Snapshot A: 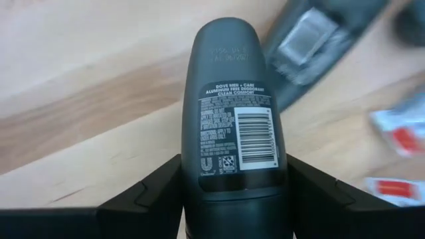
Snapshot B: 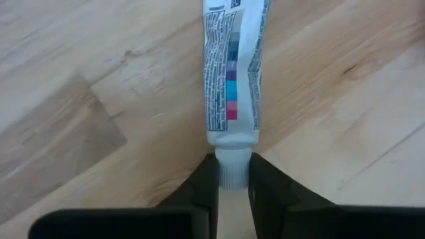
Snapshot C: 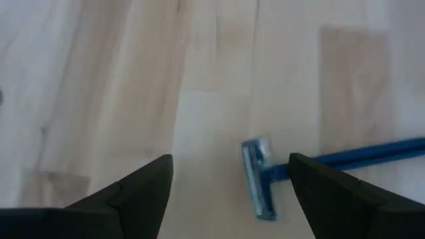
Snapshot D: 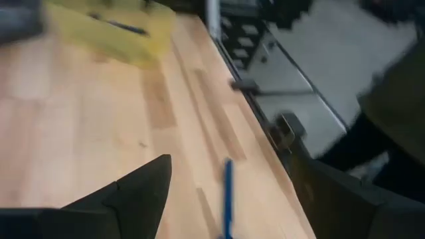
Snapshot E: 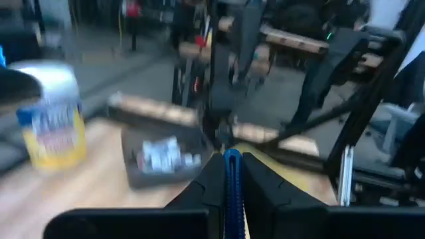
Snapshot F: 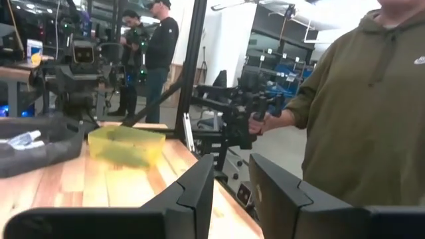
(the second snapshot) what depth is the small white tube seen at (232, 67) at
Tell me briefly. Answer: About 3.3 inches.
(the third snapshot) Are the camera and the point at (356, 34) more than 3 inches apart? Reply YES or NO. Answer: YES
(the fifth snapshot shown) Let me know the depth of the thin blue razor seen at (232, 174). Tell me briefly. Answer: Maybe 3.8 inches.
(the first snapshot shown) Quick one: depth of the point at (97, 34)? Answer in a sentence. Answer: I'd estimate 5.2 inches.
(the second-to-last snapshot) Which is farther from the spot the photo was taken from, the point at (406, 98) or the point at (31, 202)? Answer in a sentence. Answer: My answer is the point at (406, 98).
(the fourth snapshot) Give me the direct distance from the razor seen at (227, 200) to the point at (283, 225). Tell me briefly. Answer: Approximately 3.1 inches.
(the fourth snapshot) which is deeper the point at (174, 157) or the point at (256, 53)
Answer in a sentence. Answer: The more distant is the point at (256, 53).
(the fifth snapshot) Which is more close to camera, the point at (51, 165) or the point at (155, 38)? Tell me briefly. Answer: The point at (51, 165), it seems.
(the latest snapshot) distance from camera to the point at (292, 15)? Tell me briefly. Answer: Approximately 192.5 inches.
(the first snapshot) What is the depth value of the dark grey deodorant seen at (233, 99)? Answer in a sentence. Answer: It's roughly 3.2 inches from the lens.
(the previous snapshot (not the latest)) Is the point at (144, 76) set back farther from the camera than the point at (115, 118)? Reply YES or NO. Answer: YES
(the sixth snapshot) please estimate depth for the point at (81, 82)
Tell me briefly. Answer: 20.6 inches.
